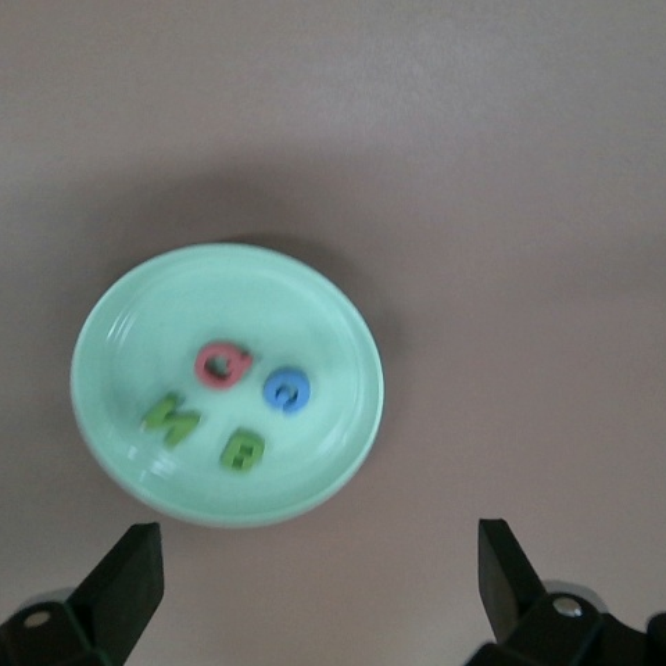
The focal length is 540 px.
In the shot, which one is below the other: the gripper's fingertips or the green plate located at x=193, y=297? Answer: the gripper's fingertips
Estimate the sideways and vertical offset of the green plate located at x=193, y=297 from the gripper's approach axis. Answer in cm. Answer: left 9.2 / up 6.2
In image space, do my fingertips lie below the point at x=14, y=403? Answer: yes
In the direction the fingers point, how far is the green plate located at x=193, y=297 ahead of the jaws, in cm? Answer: 19.1
